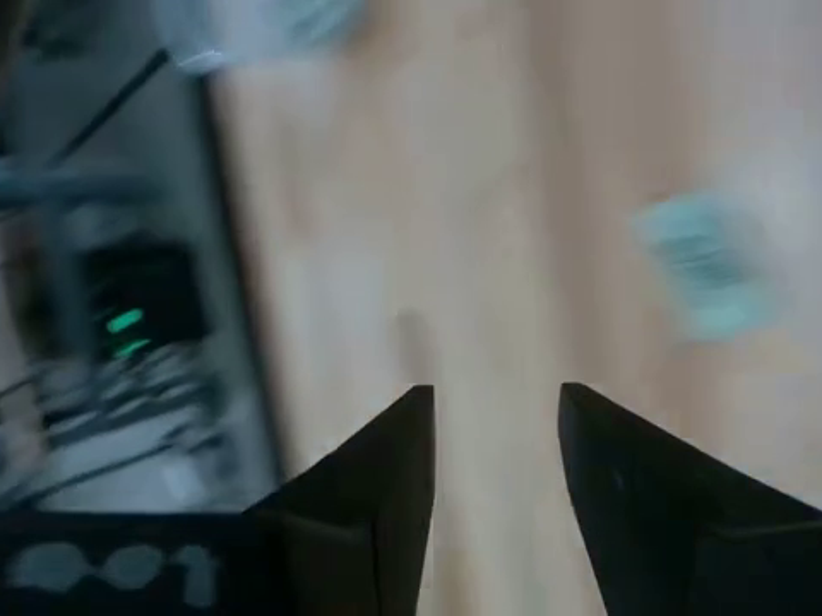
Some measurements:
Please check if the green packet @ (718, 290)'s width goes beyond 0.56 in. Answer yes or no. yes
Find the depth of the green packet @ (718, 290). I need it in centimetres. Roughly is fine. Estimated at 22 cm.
